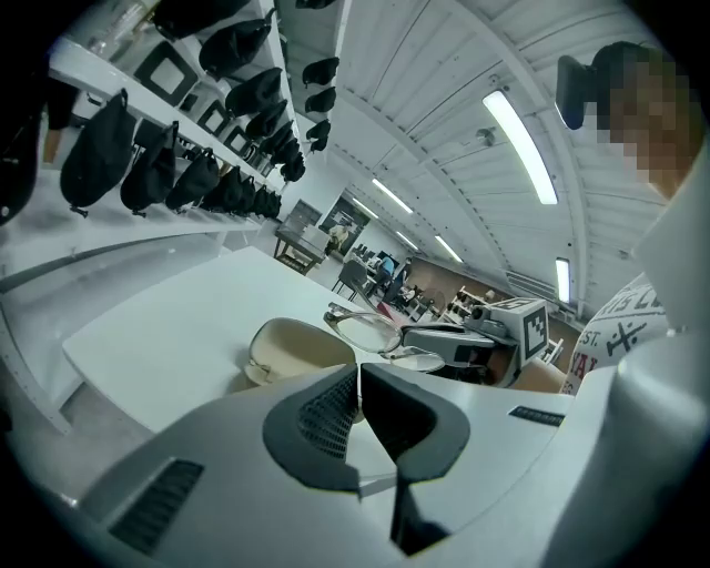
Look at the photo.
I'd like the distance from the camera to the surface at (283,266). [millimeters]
Estimated at 601 mm.

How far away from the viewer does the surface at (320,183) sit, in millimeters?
The depth is 4046 mm.

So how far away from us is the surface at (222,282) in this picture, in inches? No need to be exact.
Roughly 11 in.

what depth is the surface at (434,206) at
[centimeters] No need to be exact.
That's 343 cm.

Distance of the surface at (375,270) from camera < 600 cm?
Yep.

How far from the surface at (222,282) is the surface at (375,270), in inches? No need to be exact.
Estimated: 169 in.

